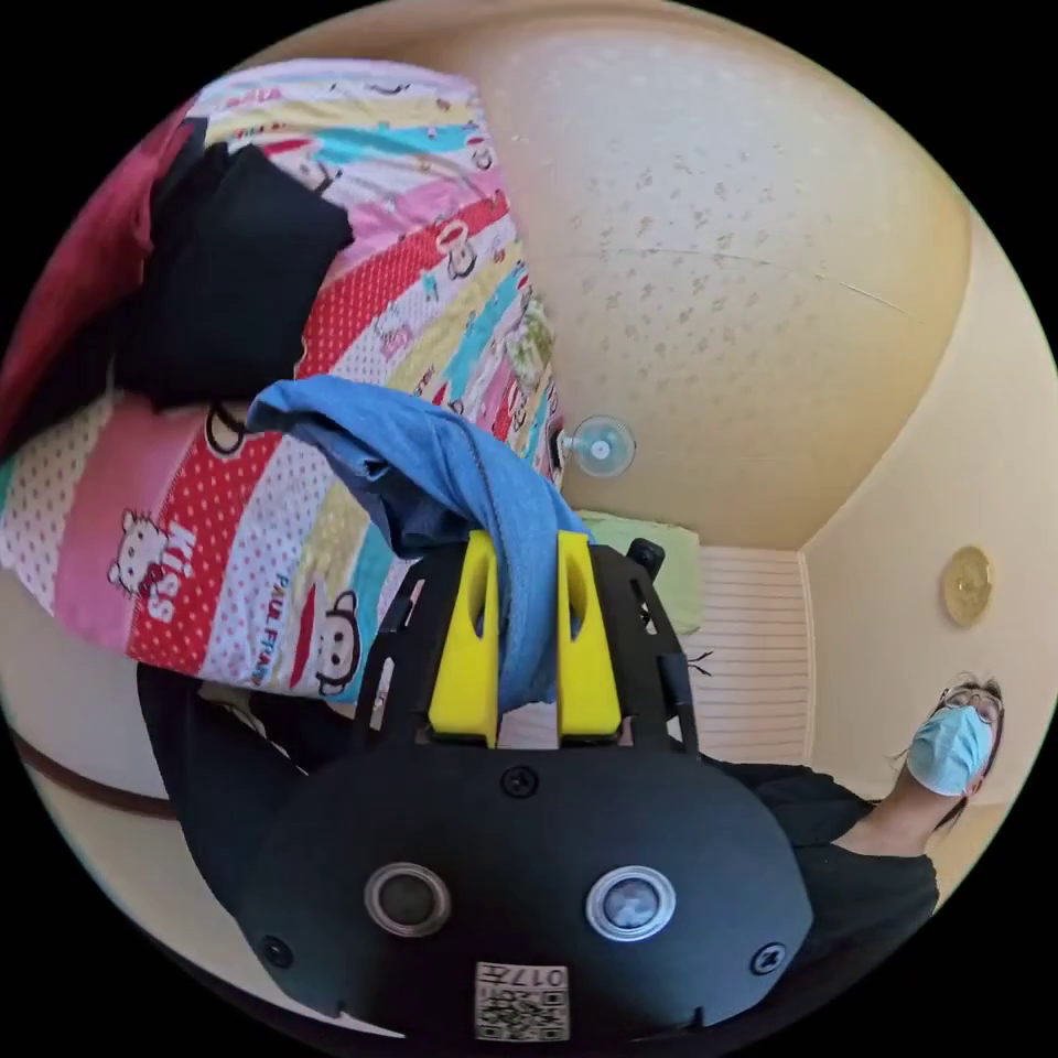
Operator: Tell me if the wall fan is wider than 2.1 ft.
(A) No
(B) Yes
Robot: A
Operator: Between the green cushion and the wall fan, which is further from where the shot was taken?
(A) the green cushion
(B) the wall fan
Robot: A
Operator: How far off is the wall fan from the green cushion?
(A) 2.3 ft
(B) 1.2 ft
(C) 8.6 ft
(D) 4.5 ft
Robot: D
